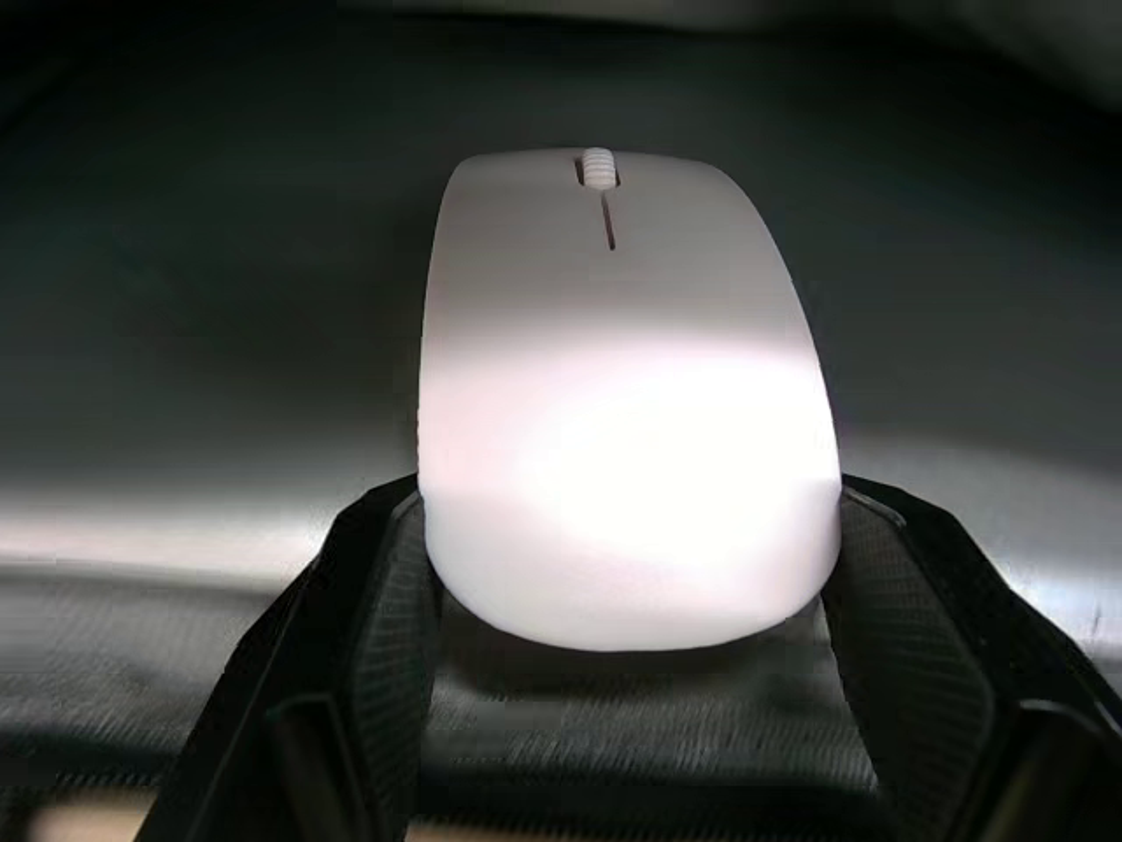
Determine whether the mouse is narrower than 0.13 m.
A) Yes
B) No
A)
